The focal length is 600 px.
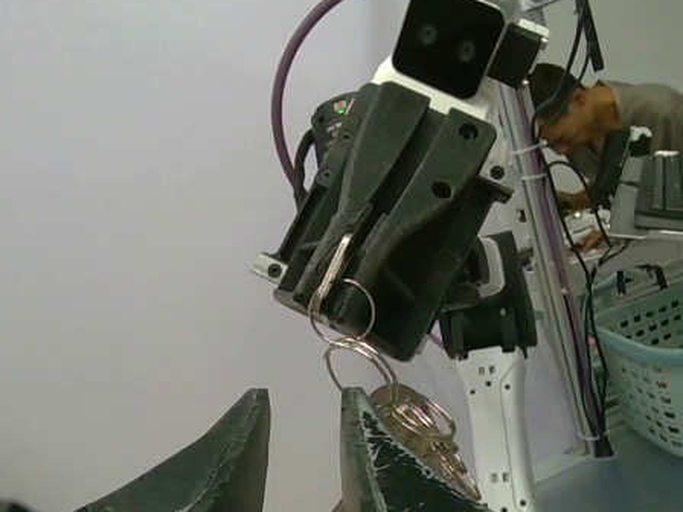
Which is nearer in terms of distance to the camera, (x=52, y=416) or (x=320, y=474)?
(x=52, y=416)

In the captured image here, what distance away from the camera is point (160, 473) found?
0.089m

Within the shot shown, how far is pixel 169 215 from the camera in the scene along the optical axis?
706 millimetres

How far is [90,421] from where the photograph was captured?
27.57 inches

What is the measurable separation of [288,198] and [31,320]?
1.096 ft

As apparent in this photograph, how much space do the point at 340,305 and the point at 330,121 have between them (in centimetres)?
19.9

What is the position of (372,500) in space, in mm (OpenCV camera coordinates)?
(4, 34, 80)

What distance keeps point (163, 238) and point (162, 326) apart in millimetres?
107

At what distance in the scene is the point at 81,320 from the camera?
0.689 m

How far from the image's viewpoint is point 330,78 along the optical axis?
753 millimetres

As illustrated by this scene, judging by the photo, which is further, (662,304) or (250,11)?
(662,304)

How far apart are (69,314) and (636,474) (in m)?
0.743

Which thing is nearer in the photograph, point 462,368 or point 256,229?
point 462,368

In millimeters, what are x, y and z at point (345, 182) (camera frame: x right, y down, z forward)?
(1, -26, 213)

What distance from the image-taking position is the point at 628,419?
0.810m

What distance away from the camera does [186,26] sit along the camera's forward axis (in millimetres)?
697

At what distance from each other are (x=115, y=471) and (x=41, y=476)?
0.277 ft

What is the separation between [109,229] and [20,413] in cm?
24.2

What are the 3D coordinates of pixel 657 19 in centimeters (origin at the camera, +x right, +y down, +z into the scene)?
(124.1, -92.7, 239.0)

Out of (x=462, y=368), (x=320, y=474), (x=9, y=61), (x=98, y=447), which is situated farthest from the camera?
(x=320, y=474)

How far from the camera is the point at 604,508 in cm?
72.1

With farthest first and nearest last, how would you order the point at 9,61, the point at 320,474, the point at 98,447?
the point at 320,474 > the point at 98,447 > the point at 9,61

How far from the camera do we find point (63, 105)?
0.667 metres
